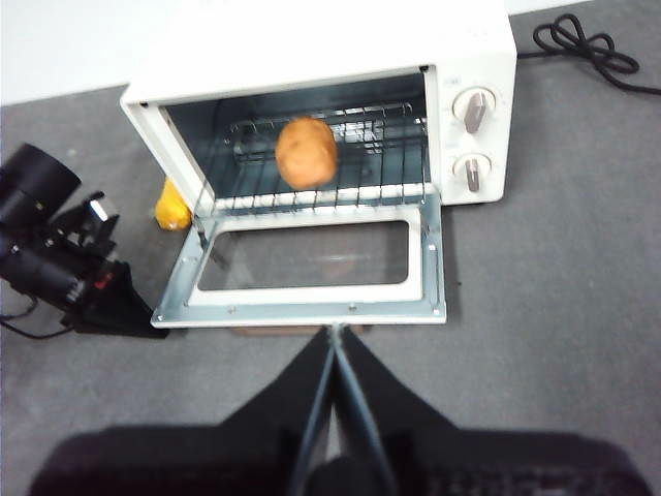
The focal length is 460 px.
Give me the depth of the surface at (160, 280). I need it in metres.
0.555 metres
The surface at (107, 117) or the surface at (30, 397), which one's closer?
the surface at (30, 397)
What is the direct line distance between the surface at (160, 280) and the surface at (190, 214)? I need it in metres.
0.091 metres
